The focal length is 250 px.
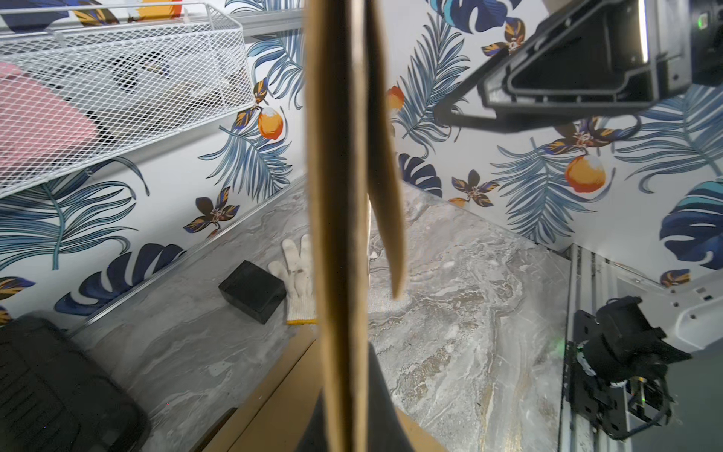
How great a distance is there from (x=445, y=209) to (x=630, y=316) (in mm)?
428

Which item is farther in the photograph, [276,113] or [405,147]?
[405,147]

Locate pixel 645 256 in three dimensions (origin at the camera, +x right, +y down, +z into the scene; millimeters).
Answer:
(683, 95, 595)

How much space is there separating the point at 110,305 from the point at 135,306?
0.046 meters

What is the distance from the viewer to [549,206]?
662mm

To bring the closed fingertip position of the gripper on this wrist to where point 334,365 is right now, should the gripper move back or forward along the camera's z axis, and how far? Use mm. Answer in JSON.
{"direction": "back", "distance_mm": 27}

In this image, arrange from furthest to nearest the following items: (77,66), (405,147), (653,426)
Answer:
(405,147), (653,426), (77,66)

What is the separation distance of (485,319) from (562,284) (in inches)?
9.11

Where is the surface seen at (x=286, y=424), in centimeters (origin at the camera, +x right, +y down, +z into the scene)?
(-10.2, 29.1, 37.2)

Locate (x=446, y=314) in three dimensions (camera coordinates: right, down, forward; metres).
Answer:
(0.186, 0.192, 0.517)

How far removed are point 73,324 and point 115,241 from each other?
153 mm

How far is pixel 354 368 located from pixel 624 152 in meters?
0.746

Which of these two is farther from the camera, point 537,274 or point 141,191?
point 537,274

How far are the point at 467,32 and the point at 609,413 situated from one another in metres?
0.730

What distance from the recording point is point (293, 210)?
69.5 centimetres

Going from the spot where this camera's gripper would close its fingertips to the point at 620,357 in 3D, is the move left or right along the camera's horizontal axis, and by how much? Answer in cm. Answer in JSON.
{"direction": "right", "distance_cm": 40.4}

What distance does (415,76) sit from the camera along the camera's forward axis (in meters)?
0.706

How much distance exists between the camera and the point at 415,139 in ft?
2.617

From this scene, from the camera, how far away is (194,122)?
0.360 m

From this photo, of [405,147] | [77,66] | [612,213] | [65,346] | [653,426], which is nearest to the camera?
[77,66]

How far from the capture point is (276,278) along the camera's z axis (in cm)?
49.2

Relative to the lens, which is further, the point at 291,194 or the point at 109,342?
the point at 291,194

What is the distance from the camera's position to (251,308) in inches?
17.96

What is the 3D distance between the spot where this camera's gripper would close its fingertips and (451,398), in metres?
0.424

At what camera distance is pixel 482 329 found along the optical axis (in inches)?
19.74

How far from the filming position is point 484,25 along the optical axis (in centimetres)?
56.4

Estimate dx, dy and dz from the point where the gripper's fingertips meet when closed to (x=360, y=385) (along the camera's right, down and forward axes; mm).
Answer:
(1, -7, -27)
